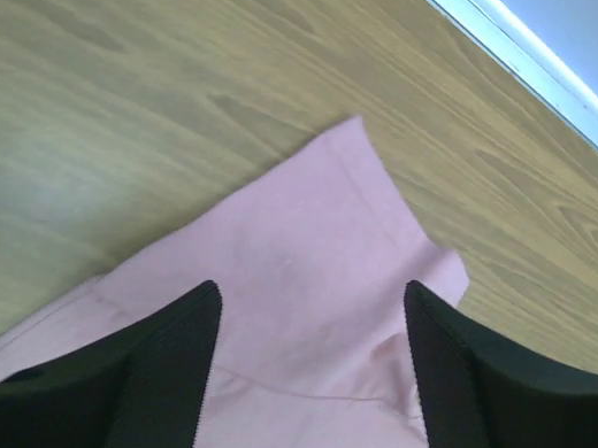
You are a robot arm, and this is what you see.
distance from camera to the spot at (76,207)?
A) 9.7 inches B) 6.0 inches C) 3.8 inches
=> A)
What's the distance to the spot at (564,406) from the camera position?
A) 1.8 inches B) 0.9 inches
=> A)
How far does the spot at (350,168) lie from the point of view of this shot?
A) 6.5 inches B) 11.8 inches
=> B)
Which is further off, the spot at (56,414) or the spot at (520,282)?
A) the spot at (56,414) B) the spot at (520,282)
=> B)
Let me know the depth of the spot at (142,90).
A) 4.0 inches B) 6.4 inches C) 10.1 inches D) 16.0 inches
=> C)
